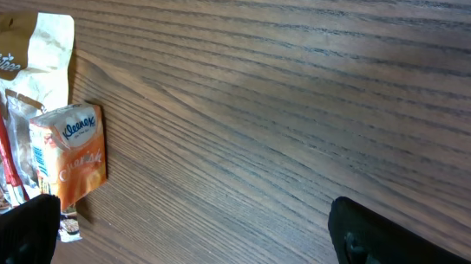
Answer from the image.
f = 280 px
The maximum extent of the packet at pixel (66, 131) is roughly 7.7 centimetres.
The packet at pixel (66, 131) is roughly 5.3 centimetres across.
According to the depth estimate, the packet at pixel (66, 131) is 20.5 centimetres from the camera.
